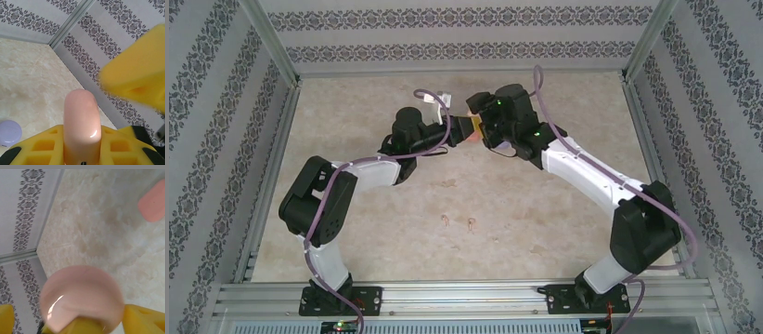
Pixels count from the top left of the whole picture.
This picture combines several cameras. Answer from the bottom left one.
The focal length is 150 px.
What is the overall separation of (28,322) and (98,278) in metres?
0.679

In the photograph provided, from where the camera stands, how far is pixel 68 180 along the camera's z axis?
426 mm

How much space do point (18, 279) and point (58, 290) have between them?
0.715 meters

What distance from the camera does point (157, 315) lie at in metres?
0.078

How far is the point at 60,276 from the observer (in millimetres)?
89

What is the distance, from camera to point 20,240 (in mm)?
688

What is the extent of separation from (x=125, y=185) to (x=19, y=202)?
360 millimetres

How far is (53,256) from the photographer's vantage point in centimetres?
60.7

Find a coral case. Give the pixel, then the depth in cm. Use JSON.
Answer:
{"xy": [161, 199], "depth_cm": 22.9}

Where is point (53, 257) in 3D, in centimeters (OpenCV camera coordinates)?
(-11.8, 2.5, 61.1)

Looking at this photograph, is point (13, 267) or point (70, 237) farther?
point (13, 267)

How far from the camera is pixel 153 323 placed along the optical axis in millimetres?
70

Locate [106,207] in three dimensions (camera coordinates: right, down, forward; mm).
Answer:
(50, -95, 337)

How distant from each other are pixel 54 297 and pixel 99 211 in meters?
0.300

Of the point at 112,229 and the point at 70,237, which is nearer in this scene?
the point at 112,229

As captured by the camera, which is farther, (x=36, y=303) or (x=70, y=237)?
(x=36, y=303)

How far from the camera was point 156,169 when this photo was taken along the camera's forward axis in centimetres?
24.4

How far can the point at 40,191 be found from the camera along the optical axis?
0.504m
